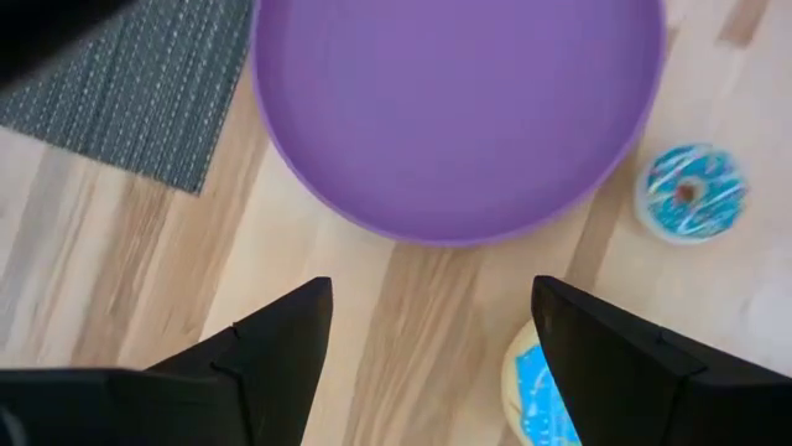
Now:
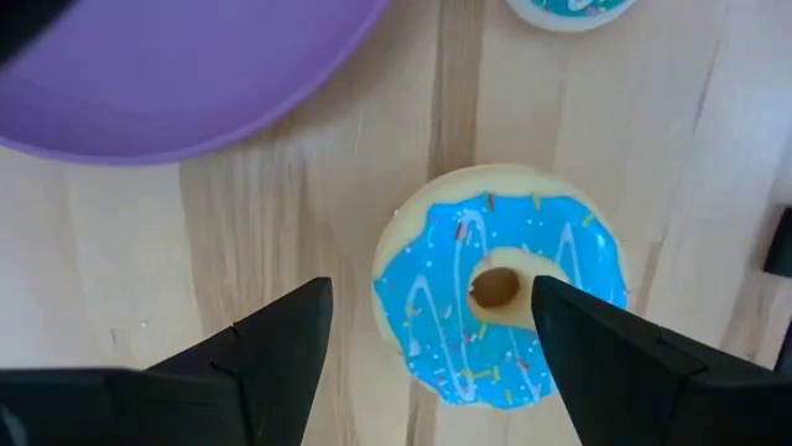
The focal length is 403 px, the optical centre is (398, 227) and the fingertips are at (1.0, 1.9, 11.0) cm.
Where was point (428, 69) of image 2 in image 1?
[575, 238]
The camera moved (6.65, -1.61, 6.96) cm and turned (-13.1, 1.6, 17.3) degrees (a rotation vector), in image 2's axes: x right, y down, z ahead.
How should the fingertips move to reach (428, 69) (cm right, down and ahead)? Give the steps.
Same point in image 1: (575, 238)
Lens distortion: small
Without the rotation = (575, 238) rotated by (13.1, -1.6, -17.3) degrees = (549, 93)
Shift in x = 549 − 428 = 121 px
Pixels from centre = 549 − 398 = 151 px
Depth = (focal length × move right − pixels from centre × move ahead) / shift = (403 × 6.65 − 151 × 6.96) / 121 = (2679.95 − 1050.96) / 121 = 1628.99 / 121 = 13.5 cm
Right of the camera = (x − centre x) × depth / focal length = (428 − 398) × 13.5 / 403 = 1.0 cm
Down from the camera = (y − centre y) × depth / focal length = (69 − 227) × 13.5 / 403 = -5.3 cm
From the fingertips = (right, down, depth) − fingertips = (1.0, -5.3, 13.5) − (1.0, 1.9, 11.0) = (0.0, -7.2, 2.5) cm
Is that point where the fingertips would close? no
